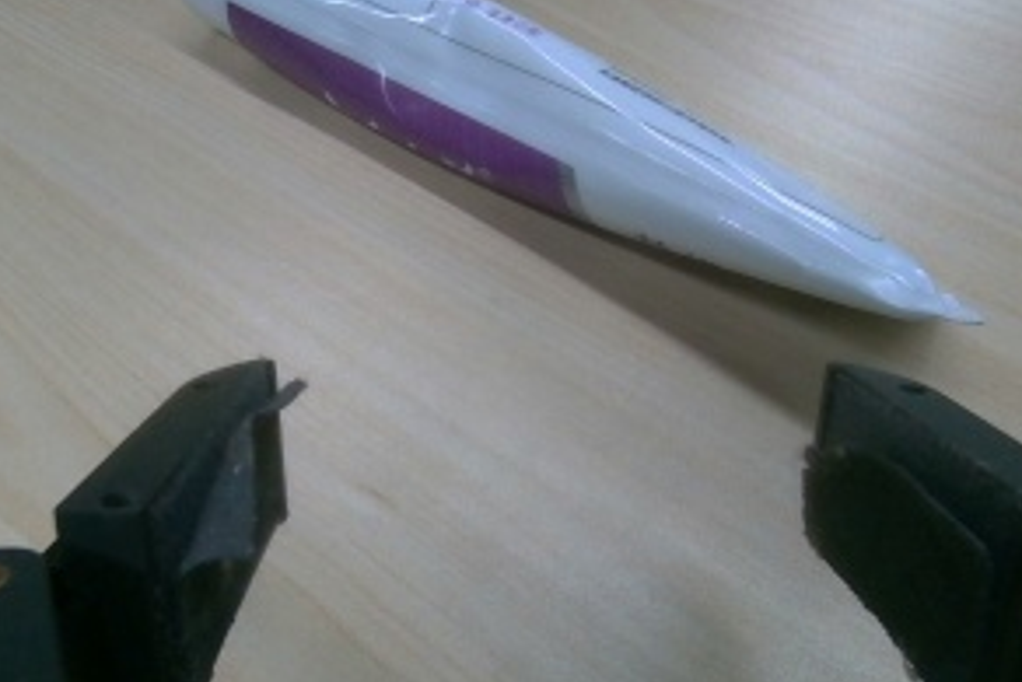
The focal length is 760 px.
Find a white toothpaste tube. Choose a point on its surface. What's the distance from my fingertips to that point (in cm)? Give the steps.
Where the fingertips would meet: at (534, 397), depth ≈ 11.2 cm
White toothpaste tube: at (418, 54), depth ≈ 16.8 cm
Ahead = object depth − fingertip depth = 16.8 − 11.2 = 5.6 cm
Right of the fingertips ≈ -2.1 cm
Down from the fingertips ≈ -7.3 cm
Distance = √(ahead² + right² + down²) = √(5.6² + (-2.1)² + (-7.3)²) = 9.4 cm
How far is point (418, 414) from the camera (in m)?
0.150
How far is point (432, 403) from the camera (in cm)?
15.1
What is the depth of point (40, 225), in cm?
17.8
